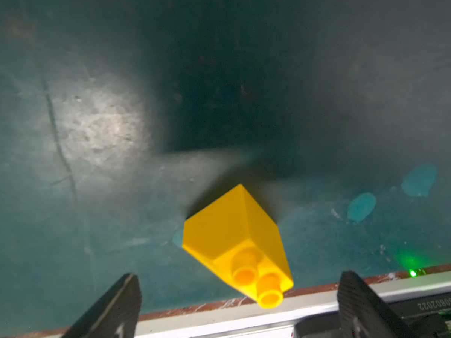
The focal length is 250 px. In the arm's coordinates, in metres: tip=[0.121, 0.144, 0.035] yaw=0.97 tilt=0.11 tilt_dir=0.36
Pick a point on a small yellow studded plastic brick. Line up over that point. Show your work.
Small yellow studded plastic brick: at (232, 238)
Spot straight below the gripper: (235, 290)
Error right in the picture ≈ -0.001 m
Error up in the picture ≈ 0.019 m
Picture right, in the arm's axes = (cos(yaw), sin(yaw)) = (cos(0.97), sin(0.97)) = (0.565, 0.825)
Picture up, in the arm's axes = (-sin(yaw), cos(yaw)) = (-0.825, 0.565)
Move = error right × picture right + error up × picture up = -0.001 × (0.565, 0.825) + 0.019 × (-0.825, 0.565) = (-0.016, 0.010) m
Target = tip + move = (0.121, 0.144) + (-0.016, 0.010) = (0.105, 0.154) m
Distance to move = √((-0.016)² + 0.010²) = 0.019 m
Lined up before moving (within 0.02 m)? 0.019 < 0.02, so yes
